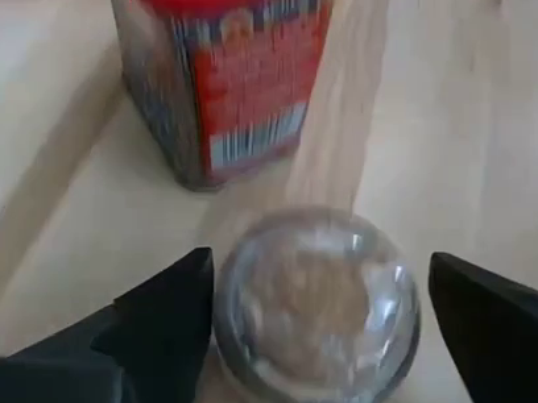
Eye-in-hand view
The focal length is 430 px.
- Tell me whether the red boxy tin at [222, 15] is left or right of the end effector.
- Easy: left.
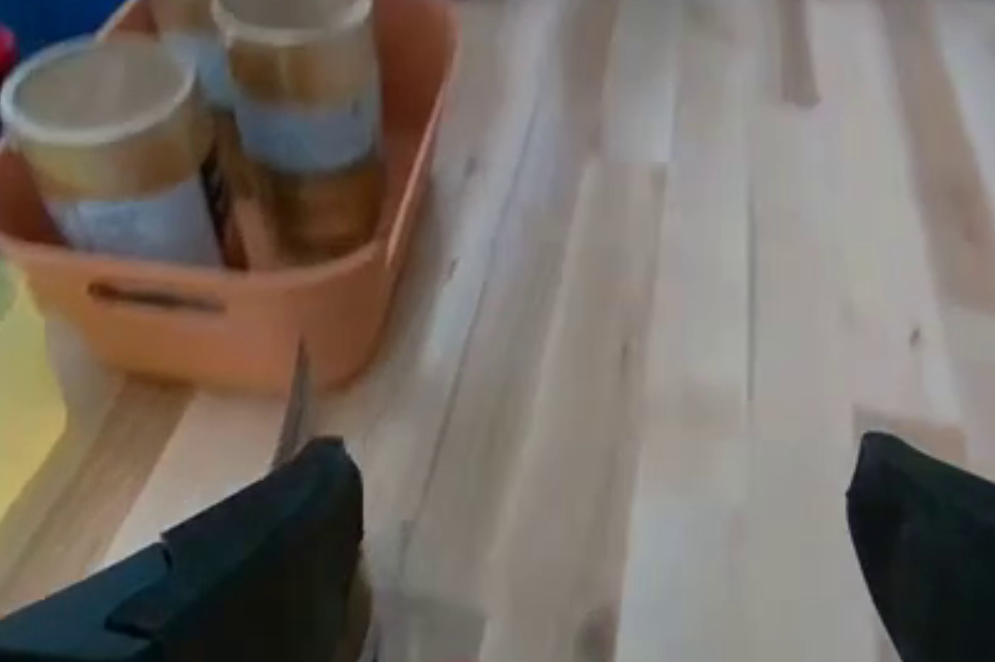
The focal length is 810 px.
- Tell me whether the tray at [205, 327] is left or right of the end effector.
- Easy: left.
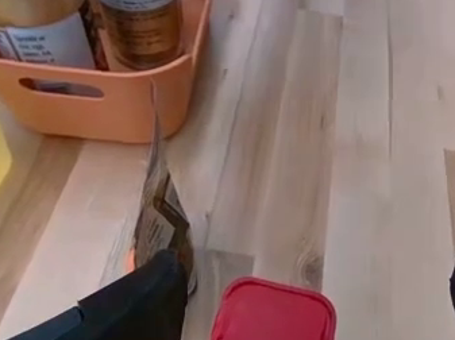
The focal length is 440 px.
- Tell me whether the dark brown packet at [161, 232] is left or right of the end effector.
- Easy: left.
